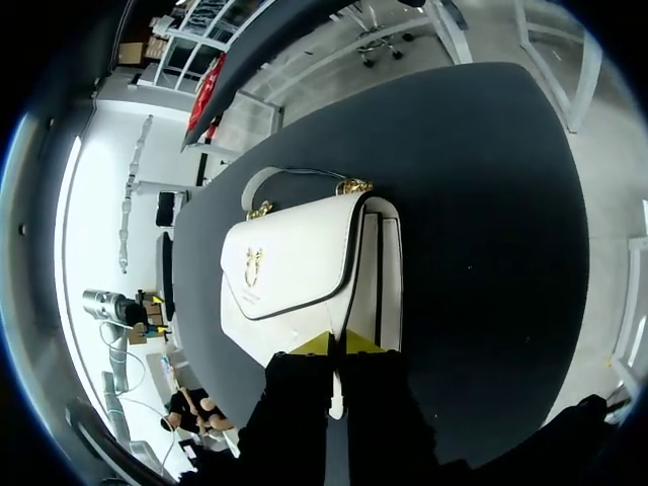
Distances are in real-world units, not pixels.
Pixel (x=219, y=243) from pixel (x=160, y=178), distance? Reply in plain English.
~330.5 cm
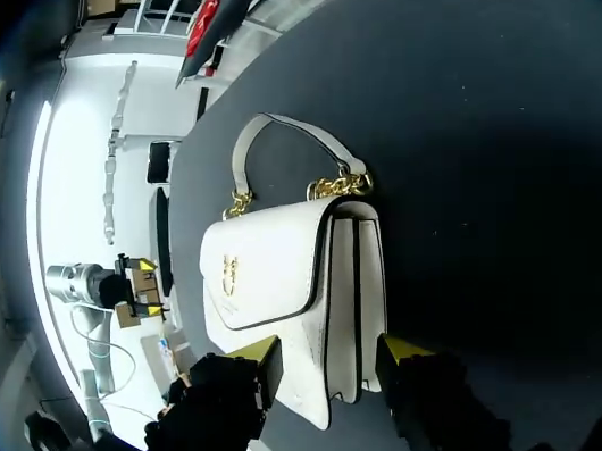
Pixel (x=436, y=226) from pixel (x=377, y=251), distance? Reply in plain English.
~3.6 cm
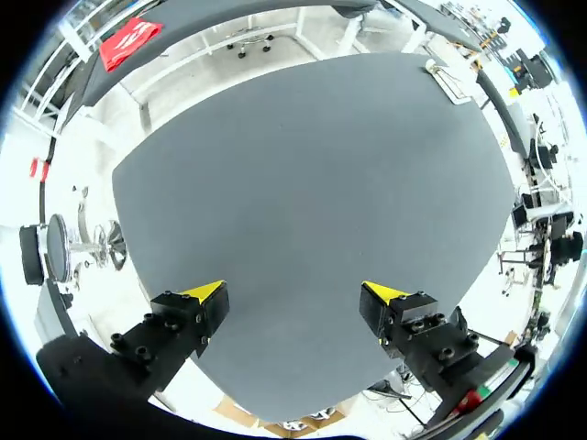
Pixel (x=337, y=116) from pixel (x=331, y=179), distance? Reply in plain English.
~13.2 cm
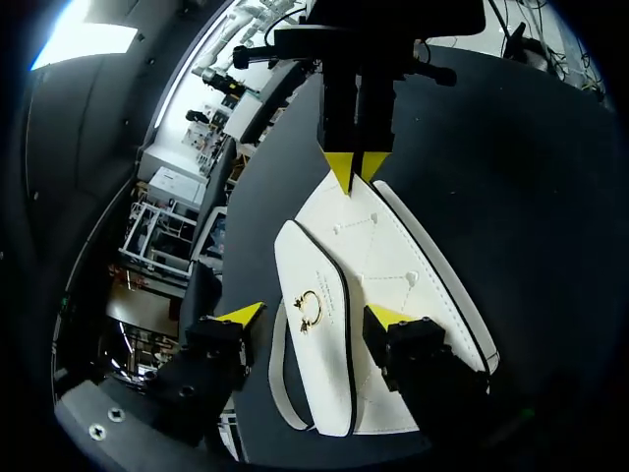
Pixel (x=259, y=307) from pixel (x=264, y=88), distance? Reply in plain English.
~213.7 cm
